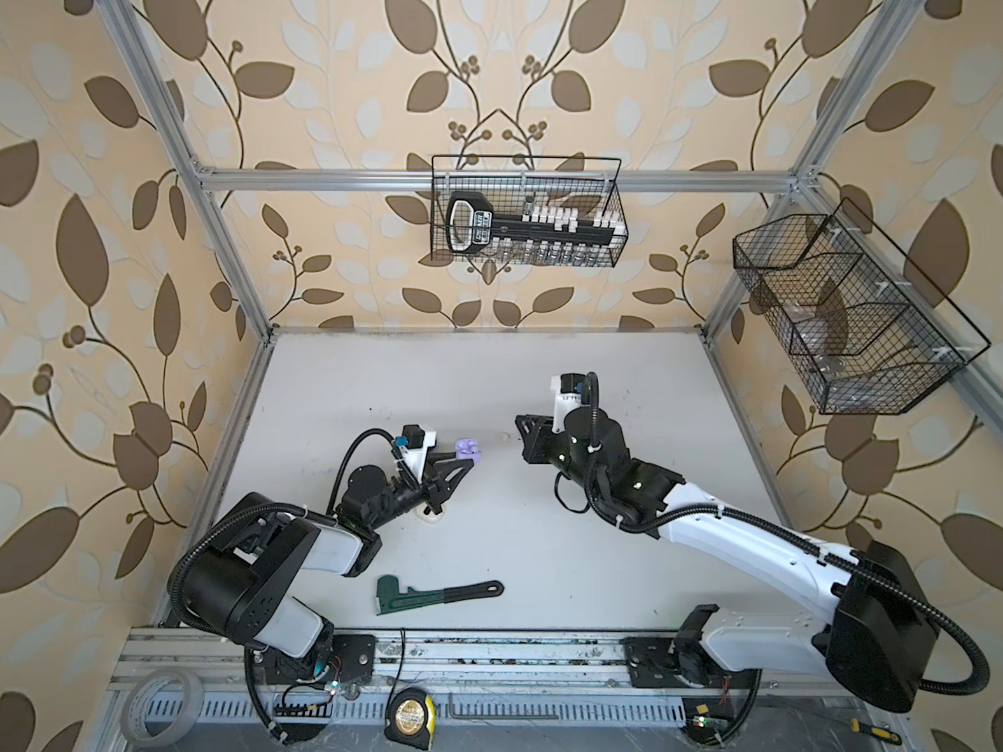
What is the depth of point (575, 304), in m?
1.20
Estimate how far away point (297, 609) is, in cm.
59.2
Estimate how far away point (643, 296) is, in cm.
117.9
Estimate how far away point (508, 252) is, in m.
0.89
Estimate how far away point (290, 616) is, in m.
0.56
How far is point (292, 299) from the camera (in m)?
1.19
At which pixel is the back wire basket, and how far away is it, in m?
(522, 212), 0.826 m
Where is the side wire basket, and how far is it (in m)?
(827, 299), 0.827 m
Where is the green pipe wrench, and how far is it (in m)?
(387, 599), 0.800 m
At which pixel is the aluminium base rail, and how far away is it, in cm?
(458, 679), 73.9 cm
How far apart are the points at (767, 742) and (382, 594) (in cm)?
61.7
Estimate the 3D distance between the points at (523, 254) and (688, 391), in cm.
54.2
